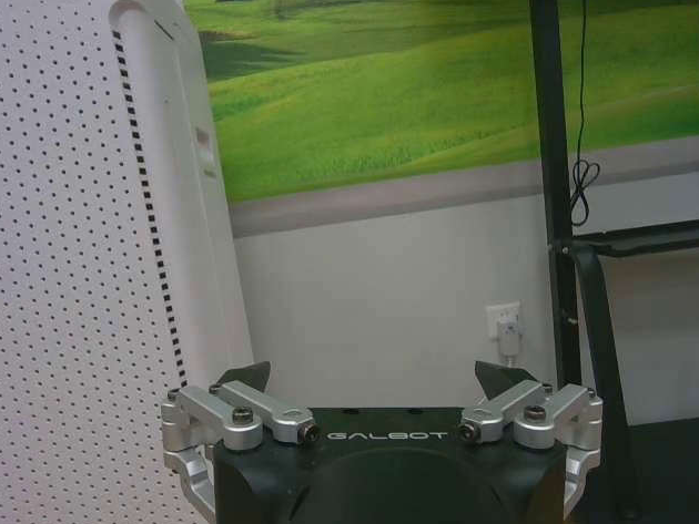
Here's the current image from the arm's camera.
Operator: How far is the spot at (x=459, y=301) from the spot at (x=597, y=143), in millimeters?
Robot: approx. 494 millimeters
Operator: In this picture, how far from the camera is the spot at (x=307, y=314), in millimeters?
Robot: approx. 1072 millimeters
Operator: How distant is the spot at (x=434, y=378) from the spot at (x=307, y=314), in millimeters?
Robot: approx. 357 millimeters
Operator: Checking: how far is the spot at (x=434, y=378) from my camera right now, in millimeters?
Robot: approx. 1093 millimeters
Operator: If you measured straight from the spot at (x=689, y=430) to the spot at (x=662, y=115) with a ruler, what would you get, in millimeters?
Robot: approx. 750 millimeters
